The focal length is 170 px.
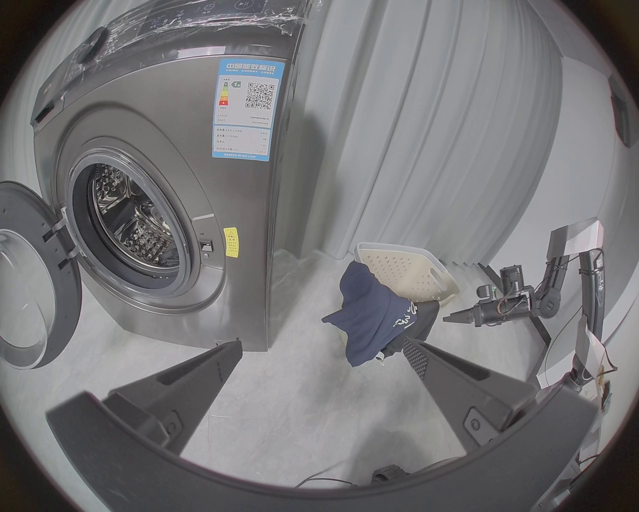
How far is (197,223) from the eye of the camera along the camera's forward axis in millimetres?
218

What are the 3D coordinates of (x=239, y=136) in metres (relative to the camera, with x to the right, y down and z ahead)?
(-0.086, -0.128, 0.154)

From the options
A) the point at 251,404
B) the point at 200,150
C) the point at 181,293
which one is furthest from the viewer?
the point at 251,404

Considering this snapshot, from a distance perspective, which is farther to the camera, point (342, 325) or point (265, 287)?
point (342, 325)

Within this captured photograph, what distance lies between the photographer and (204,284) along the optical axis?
294mm

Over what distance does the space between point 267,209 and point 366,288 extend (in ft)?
1.036

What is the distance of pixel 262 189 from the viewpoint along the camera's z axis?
0.199 meters

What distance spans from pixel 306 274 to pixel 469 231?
1.260m

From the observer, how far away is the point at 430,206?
35.59 inches

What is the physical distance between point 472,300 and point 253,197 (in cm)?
157.4

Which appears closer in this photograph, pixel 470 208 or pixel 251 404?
pixel 251 404

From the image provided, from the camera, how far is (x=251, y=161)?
0.570 ft

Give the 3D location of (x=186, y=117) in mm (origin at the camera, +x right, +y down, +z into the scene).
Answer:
(-145, -150, 126)

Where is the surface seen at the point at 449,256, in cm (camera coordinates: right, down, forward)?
(110.4, 0.7, 124.5)

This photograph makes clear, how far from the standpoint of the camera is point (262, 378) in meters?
0.479

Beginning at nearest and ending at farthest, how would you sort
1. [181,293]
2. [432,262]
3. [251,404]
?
[181,293] → [251,404] → [432,262]

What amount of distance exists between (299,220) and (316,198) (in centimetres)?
14.9

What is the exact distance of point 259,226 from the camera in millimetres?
232

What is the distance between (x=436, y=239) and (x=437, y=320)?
581 millimetres

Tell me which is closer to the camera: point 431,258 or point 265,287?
point 265,287

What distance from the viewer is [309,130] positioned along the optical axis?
23.82 inches

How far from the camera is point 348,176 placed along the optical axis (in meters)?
0.769

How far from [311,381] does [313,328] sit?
0.214m
